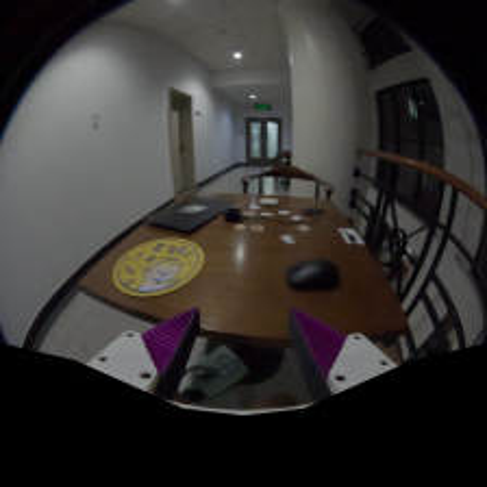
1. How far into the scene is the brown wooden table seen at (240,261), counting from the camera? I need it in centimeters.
41.0 cm.
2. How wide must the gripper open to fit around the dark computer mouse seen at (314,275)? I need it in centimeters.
5.7 cm.
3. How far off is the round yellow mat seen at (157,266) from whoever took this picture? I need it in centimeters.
38.8 cm.
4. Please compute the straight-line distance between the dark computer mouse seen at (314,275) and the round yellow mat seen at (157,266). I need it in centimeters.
32.3 cm.
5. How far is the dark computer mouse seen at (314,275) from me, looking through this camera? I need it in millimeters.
323 mm.
